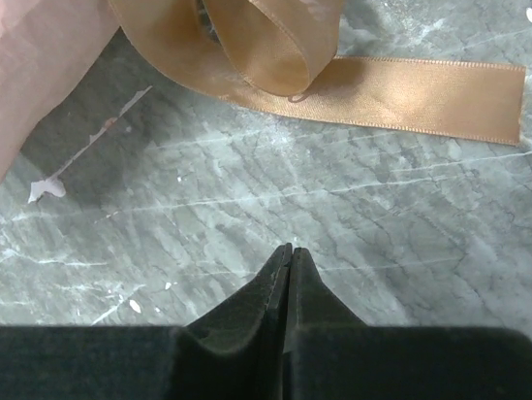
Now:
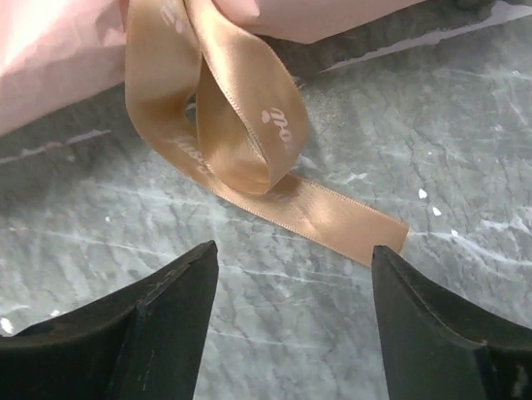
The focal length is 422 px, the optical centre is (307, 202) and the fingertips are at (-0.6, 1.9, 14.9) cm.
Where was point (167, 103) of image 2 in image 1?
[173, 21]
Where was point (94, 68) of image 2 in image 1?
[76, 5]
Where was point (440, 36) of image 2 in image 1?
out of view
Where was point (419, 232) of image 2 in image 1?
out of view
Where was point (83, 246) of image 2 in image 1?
[168, 213]
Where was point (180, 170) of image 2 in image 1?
[224, 100]
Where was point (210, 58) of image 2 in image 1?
out of view
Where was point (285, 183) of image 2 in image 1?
[340, 69]
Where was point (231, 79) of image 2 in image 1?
out of view
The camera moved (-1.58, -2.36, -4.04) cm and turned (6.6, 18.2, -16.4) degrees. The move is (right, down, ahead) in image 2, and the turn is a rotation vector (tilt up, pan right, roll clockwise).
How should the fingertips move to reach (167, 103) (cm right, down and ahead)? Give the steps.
Same point in image 1: (173, 21)
Lens distortion: small
Corrected for the turn = (173, 21) rotated by (-6.6, -18.2, 16.4) degrees = (77, 2)
Shift in y = 2 - 103 = -101 px
Pixels from centre = 2 - 202 = -200 px
Depth = (focal length * move down - pixels from centre * move ahead) / shift = (422 * (-2.36) - (-200) * (-4.04)) / (-101) = (-995.92 - 808) / (-101) = -1803.92 / (-101) = 17.9 cm
Right of the camera = (x - centre x) * depth / focal length = (167 - 307) * 17.9 / 422 = -5.9 cm
Down from the camera = (y - centre y) * depth / focal length = (103 - 202) * 17.9 / 422 = -4.2 cm
Offset = (right, down, depth) - fingertips = (-5.9, -4.2, 17.9) - (-0.6, 1.9, 14.9) = (-5.3, -6.1, 3.0) cm
Between the fingers? no
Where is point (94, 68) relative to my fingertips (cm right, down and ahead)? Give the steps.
Same point in image 1: (76, 5)
Lens distortion: small
Corrected for the turn = (76, 5) rotated by (-6.6, -18.2, 16.4) degrees = (-38, -64)
Shift in x = -38 - 94 = -132 px
Pixels from centre = -38 - 307 = -345 px
Depth = (focal length * move right - pixels from centre * move ahead) / shift = (422 * (-1.58) - (-345) * (-4.04)) / (-132) = (-666.76 - 1393.8) / (-132) = -2060.56 / (-132) = 15.6 cm
Right of the camera = (x - centre x) * depth / focal length = (94 - 307) * 15.6 / 422 = -7.9 cm
Down from the camera = (y - centre y) * depth / focal length = (68 - 202) * 15.6 / 422 = -5.0 cm
Offset = (right, down, depth) - fingertips = (-7.9, -5.0, 15.6) - (-0.6, 1.9, 14.9) = (-7.3, -6.9, 0.7) cm
Between the fingers? no
